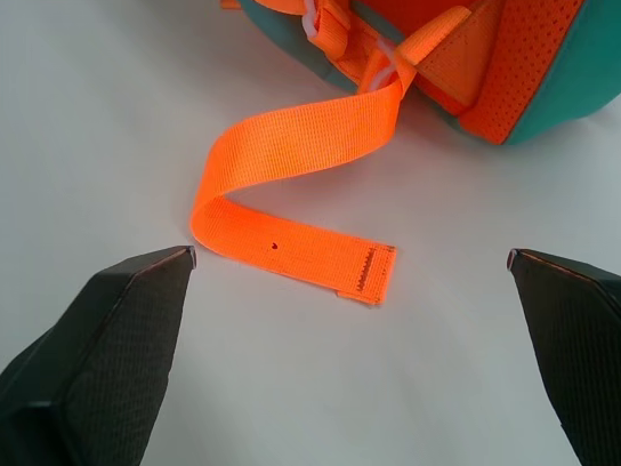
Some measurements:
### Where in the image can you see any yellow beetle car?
I can't see the yellow beetle car here.

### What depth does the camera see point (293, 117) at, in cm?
about 16.1 cm

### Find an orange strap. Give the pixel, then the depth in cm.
(292, 144), 16.1 cm

